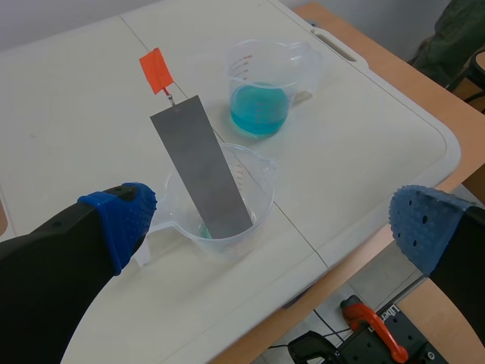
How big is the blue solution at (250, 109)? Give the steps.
Real size ≈ 7.4 cm
Edge pixels: (230, 107), (287, 113)
Size in pixels = √((287 − 230)² + (113 − 107)²) = 57 px
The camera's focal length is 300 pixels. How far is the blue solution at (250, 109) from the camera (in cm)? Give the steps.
Depth = focal length × real size ÷ size in pixels = 300 × 7.4 ÷ 57 = 38.9 cm
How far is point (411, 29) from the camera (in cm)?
129.9
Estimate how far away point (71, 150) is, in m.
0.375
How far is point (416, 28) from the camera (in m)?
1.317
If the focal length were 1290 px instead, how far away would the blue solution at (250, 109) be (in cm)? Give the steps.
Depth = focal length × real size ÷ size in pixels = 1290 × 7.4 ÷ 57 = 167.5 cm
